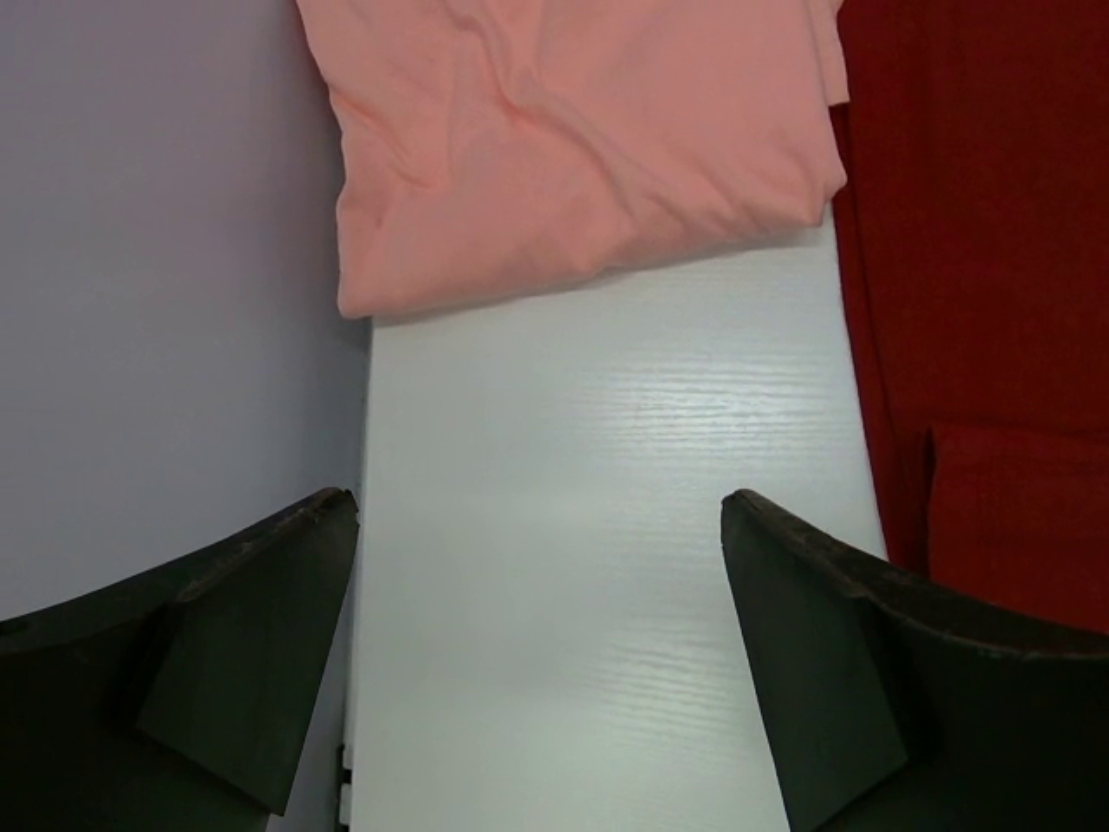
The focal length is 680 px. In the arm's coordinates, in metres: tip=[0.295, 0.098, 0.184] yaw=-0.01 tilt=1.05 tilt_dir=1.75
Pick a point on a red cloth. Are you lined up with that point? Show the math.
Red cloth: pixel (972, 212)
Going straight down, the gripper lands at: (660, 506)
Gap right in the image ≈ 0.136 m
Gap up in the image ≈ 0.120 m
Image right, in the arm's axes = (cos(yaw), sin(yaw)) = (cos(-0.01), sin(-0.01)) = (1.000, -0.010)
Image up, in the arm's axes = (-sin(yaw), cos(yaw)) = (0.010, 1.000)
Move = gap right × image right + gap up × image up = 0.136 × (1.000, -0.010) + 0.120 × (0.010, 1.000) = (0.137, 0.119) m
Target = tip + move = (0.295, 0.098) + (0.137, 0.119) = (0.432, 0.217) m
Distance to move = √(0.137² + 0.119²) = 0.181 m
Lined up (within 0.02 m)? 0.181 ≥ 0.02, so no
